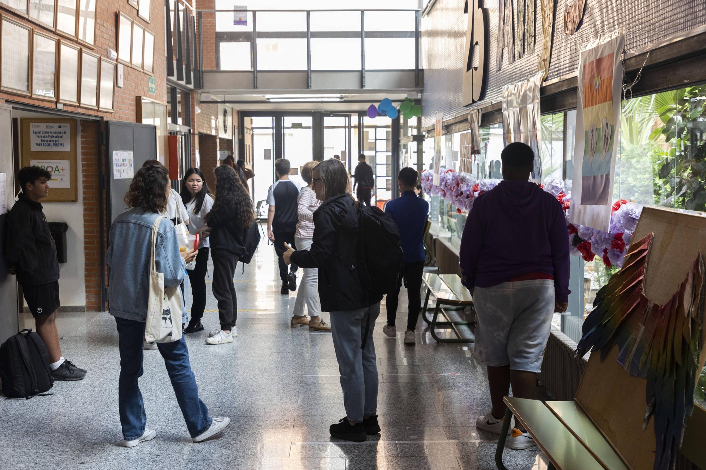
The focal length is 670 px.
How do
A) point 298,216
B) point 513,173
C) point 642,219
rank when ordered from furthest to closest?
point 298,216
point 513,173
point 642,219

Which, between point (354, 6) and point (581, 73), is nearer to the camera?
point (581, 73)

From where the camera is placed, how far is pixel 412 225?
5.59 m

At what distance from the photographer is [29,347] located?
4.62 metres

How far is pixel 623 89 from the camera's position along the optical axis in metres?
3.48

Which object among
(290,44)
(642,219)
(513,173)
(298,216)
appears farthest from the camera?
(290,44)

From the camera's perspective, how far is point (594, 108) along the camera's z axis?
12.3 feet

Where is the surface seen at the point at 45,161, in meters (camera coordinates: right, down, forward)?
(-3.27, -0.78, 7.11)

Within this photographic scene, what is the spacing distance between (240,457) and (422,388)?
5.10ft

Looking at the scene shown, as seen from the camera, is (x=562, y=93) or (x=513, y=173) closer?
(x=513, y=173)

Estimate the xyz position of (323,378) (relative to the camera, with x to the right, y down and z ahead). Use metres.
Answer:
(-0.21, 1.05, 4.92)

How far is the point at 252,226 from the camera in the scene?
589cm

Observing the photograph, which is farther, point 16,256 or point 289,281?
point 289,281

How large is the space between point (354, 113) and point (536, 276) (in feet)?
51.0

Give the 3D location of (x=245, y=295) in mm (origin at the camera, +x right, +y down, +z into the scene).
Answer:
(-1315, 745, 8227)

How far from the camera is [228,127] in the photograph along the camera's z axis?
17.0m

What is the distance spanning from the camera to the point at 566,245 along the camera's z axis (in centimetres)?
346

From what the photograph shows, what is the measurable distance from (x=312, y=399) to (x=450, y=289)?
2148 mm

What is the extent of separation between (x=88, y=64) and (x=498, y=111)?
4.11 metres

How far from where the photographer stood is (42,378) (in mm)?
4613

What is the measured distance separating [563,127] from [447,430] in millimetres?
2273

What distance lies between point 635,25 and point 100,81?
5504 millimetres

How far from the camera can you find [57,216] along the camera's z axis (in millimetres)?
7223
